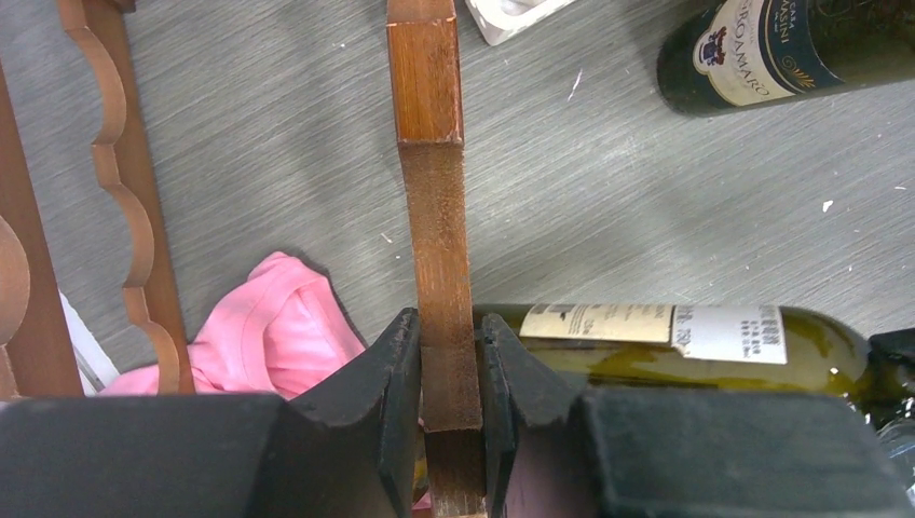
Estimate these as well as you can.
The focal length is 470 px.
Q1. To separate the scalloped rail at column 141, row 209 from the gripper, is it good advice to move the scalloped rail at column 141, row 209 toward the camera image's right?
A1. No

Q2. Reading this image like a line of Arabic text, which would you reach first, the scalloped rail at column 141, row 209 or the bottle at column 758, row 53?
A2. The bottle

Q3. Scanning the photo bottom row first and moving up, which gets encountered earlier, the scalloped rail at column 141, row 209 or the bottle at column 758, row 53?
A3. The scalloped rail

Q4. Scanning the camera image from right to left, does the bottle at column 758, row 53 show up earlier than the gripper?
A4. Yes

